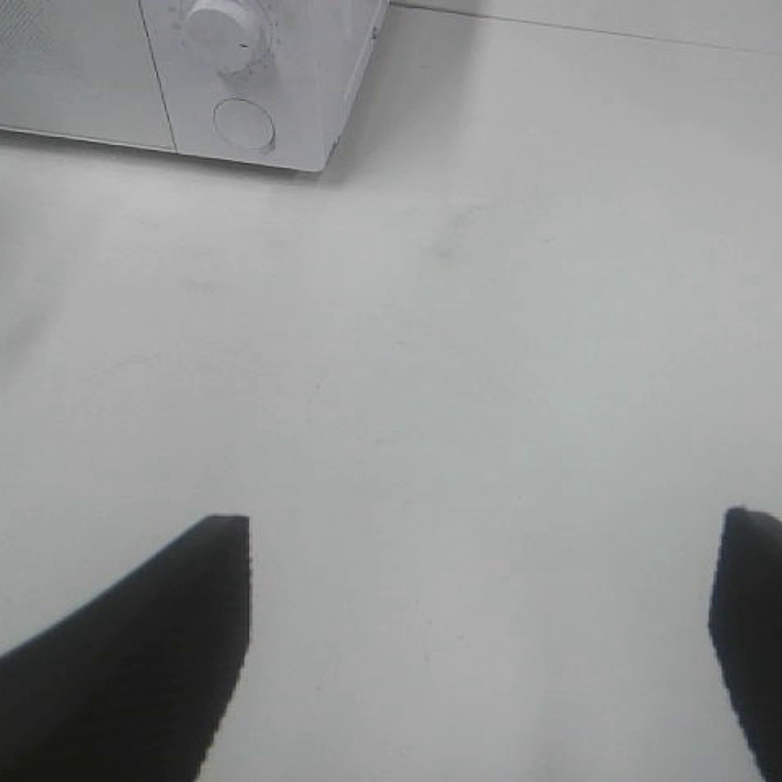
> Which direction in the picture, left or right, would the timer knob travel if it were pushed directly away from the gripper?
left
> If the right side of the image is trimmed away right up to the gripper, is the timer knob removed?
no
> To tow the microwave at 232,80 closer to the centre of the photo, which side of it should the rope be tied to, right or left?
right
